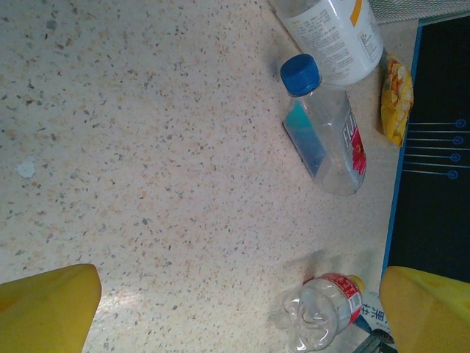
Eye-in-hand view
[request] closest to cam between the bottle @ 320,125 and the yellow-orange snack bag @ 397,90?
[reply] The bottle, it seems.
